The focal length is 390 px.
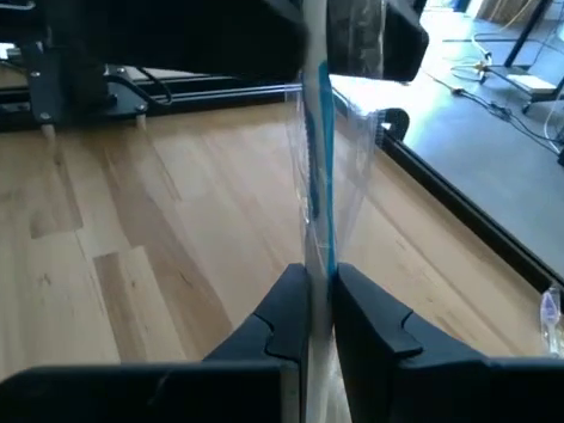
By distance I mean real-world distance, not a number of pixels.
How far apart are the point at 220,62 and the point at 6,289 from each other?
12.55 inches

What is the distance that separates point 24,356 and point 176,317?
10.8 centimetres

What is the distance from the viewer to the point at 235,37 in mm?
83

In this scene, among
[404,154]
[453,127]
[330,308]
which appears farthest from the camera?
[453,127]

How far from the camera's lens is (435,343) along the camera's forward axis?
0.204 feet

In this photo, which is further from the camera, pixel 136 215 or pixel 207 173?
pixel 207 173

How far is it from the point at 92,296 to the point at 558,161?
9.978 feet

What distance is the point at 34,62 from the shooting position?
51.4 cm

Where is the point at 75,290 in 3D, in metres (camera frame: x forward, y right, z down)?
(0.320, -0.171, 0.066)

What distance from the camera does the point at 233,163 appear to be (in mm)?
489

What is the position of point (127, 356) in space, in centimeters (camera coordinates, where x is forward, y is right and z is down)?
(28.8, -11.6, 10.8)

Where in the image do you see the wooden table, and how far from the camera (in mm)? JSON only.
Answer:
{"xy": [77, 246], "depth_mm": 354}

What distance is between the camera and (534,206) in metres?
2.103

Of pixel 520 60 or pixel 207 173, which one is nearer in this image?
pixel 207 173

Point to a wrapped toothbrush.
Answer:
[318, 128]

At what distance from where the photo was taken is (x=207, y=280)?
0.353 meters

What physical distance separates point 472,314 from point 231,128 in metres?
0.380

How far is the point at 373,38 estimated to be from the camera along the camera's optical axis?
0.095 metres

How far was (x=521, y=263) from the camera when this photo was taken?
424 millimetres
